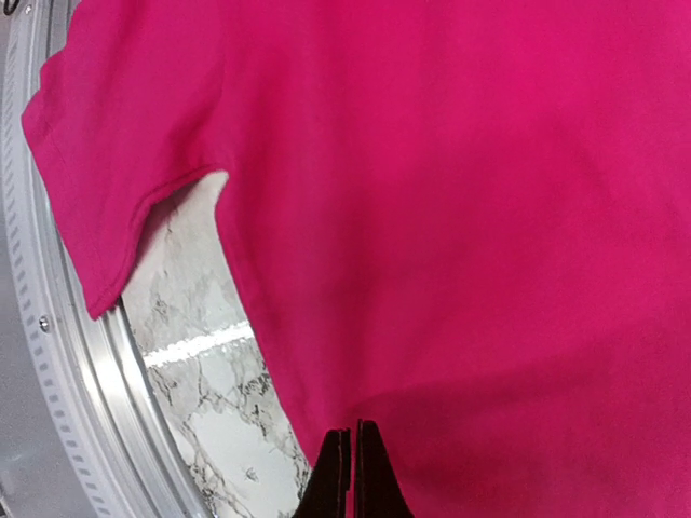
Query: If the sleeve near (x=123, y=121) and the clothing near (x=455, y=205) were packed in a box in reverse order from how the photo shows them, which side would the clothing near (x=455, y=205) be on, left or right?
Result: left
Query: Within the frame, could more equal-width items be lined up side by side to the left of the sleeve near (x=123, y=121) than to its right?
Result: no
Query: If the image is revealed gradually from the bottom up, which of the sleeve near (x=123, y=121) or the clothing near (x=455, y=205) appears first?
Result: the clothing
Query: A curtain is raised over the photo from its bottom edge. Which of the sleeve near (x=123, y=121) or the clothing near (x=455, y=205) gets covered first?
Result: the clothing
